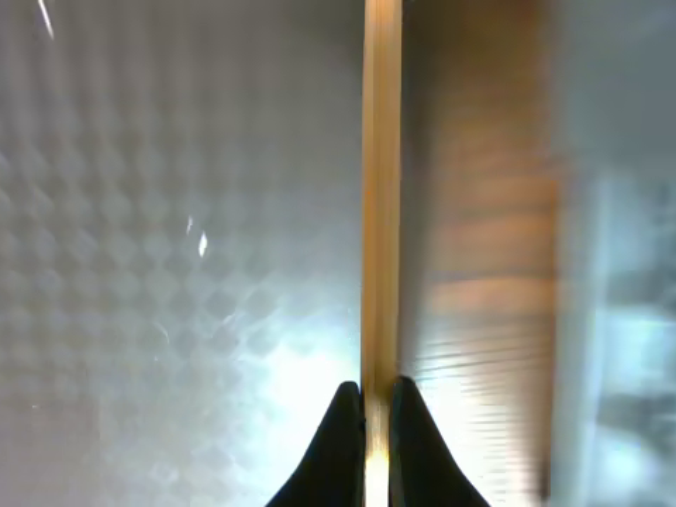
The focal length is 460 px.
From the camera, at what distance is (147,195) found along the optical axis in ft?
0.67

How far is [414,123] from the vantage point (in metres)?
0.18

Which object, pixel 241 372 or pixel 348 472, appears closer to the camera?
pixel 348 472

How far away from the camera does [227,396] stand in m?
0.22

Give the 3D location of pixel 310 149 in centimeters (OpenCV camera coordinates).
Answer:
(-1.1, -4.3, 19.1)

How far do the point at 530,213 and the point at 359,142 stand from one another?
0.251ft

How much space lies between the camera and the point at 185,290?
0.697ft

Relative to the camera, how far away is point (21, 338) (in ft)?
0.75

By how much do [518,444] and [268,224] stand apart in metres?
0.15

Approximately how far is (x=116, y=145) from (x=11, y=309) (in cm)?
9.8

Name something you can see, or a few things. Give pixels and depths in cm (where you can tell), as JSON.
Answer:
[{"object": "brown serving tray", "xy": [131, 211], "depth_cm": 20.7}, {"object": "thin wooden stick", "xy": [380, 183]}]

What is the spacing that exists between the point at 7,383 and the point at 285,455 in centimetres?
14.3

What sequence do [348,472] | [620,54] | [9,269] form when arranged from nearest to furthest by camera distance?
[348,472] → [620,54] → [9,269]

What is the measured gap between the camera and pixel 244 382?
0.22 metres

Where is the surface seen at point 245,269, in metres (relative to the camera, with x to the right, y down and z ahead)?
(-0.041, 0.007, 0.206)

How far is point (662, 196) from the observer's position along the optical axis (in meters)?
0.17

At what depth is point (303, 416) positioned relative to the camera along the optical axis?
219 millimetres

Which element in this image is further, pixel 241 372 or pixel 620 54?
pixel 241 372
